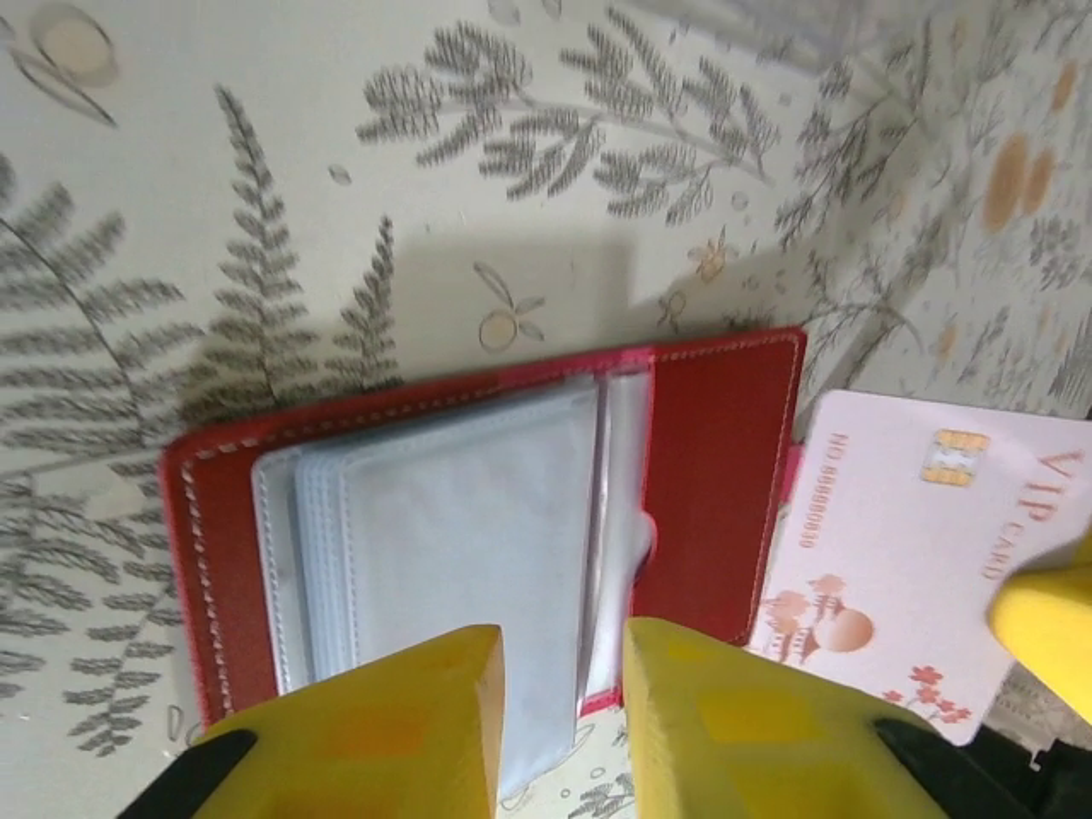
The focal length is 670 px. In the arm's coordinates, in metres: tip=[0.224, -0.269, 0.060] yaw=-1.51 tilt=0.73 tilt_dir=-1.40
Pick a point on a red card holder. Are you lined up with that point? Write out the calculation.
Red card holder: pixel (722, 401)
Spot straight below the gripper: (435, 554)
Gap right in the image: about 0.087 m
Gap up in the image: about 0.005 m
Image right, in the arm's axes = (cos(yaw), sin(yaw)) = (cos(-1.51), sin(-1.51)) = (0.061, -0.998)
Image up, in the arm's axes = (-sin(yaw), cos(yaw)) = (0.998, 0.061)
Move = gap right * image right + gap up * image up = 0.087 * (0.061, -0.998) + 0.005 * (0.998, 0.061) = (0.010, -0.087) m
Goal = tip + move = (0.224, -0.269) + (0.010, -0.087) = (0.234, -0.356) m
Length of the move = sqrt(0.010^2 + (-0.087)^2) = 0.088 m
Lined up (within 0.02 m)? 0.088 >= 0.02, so no
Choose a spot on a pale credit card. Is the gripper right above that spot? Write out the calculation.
Pale credit card: pixel (923, 499)
Spot straight below the gripper: (435, 554)
Gap right in the image: about 0.076 m
Gap up in the image: about 0.002 m
Image right, in the arm's axes = (cos(yaw), sin(yaw)) = (cos(-1.51), sin(-1.51)) = (0.061, -0.998)
Image up, in the arm's axes = (-sin(yaw), cos(yaw)) = (0.998, 0.061)
Move = gap right * image right + gap up * image up = 0.076 * (0.061, -0.998) + 0.002 * (0.998, 0.061) = (0.007, -0.076) m
Goal = tip + move = (0.224, -0.269) + (0.007, -0.076) = (0.231, -0.345) m
Length of the move = sqrt(0.007^2 + (-0.076)^2) = 0.076 m
Lined up (within 0.02 m)? 0.076 >= 0.02, so no
